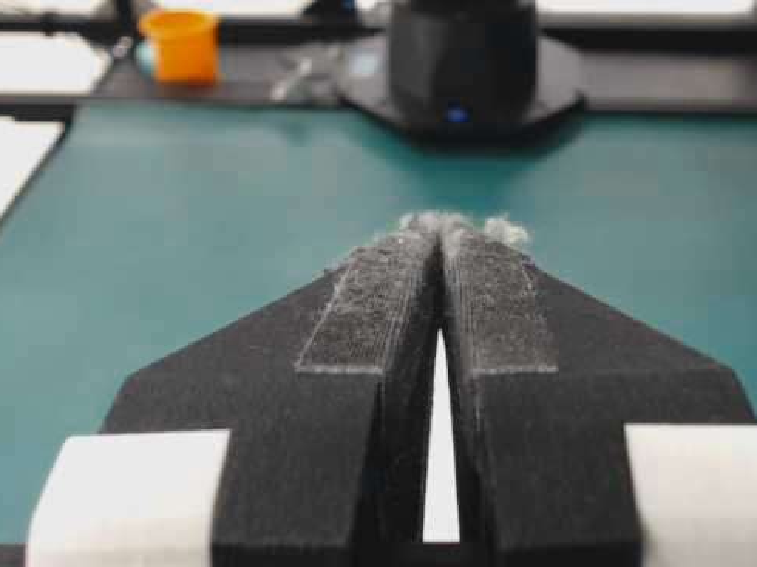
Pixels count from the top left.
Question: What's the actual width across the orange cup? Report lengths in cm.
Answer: roughly 5.2 cm

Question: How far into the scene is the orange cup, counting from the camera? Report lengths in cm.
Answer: roughly 84.5 cm

